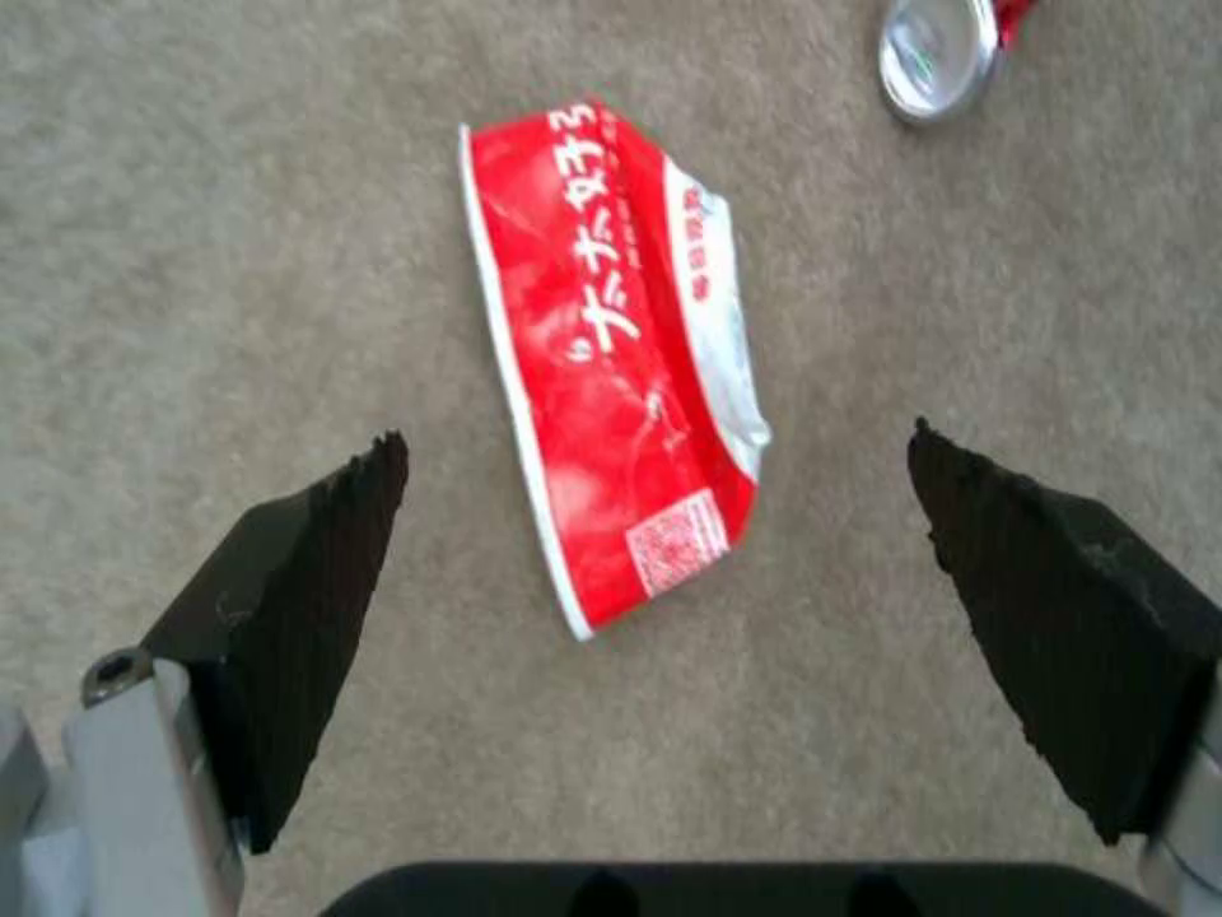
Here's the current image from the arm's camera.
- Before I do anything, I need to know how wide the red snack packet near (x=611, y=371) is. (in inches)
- Around 3.7 in across.
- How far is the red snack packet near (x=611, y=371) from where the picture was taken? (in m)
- Approximately 0.239 m.
